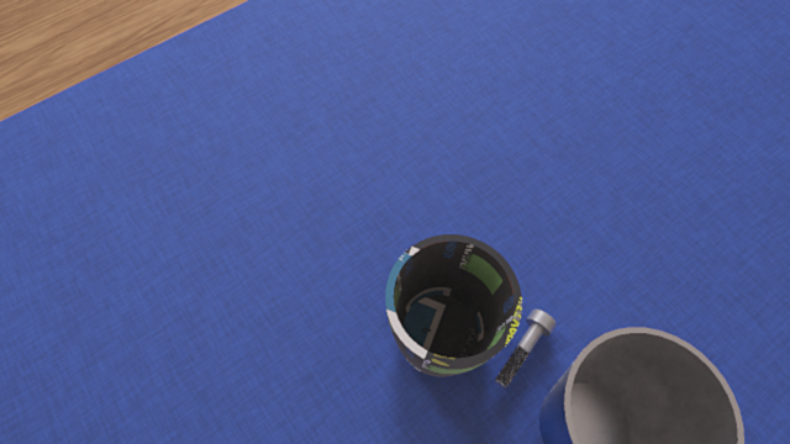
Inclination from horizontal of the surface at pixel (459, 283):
84°
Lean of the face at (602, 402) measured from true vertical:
90°
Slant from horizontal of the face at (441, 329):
0°
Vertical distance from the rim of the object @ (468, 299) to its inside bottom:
86 mm
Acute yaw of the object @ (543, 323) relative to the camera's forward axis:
37°
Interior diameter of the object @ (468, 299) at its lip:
67 mm
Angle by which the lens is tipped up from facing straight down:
25°
